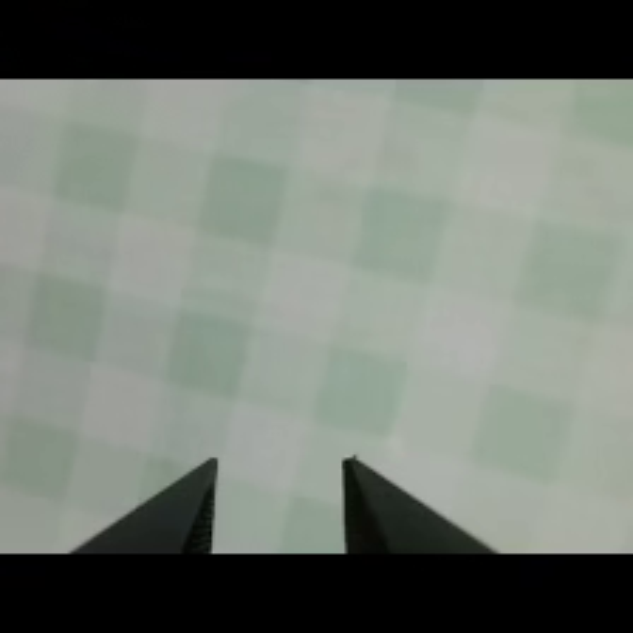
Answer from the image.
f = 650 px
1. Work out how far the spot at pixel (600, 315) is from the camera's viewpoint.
Around 30.2 cm.
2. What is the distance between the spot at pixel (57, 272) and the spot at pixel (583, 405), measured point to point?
~27.0 cm
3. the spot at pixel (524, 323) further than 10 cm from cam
Yes.
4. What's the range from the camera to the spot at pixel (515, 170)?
It's about 30.2 cm away.
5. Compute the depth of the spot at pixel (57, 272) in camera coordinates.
Depth: 34.0 cm.
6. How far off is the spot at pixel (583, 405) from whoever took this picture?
30.6 cm or so.
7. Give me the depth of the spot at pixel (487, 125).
The camera is 30.1 cm from the spot at pixel (487, 125).
